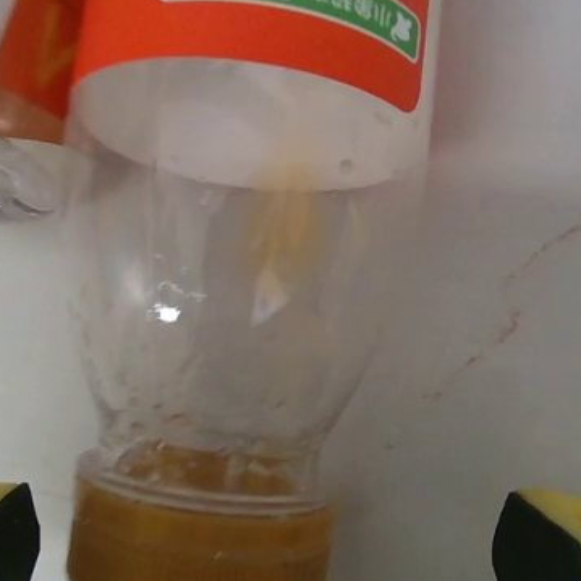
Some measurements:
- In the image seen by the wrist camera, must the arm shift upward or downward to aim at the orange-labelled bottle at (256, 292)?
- up
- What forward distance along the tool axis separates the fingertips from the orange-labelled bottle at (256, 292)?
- 0.9 centimeters
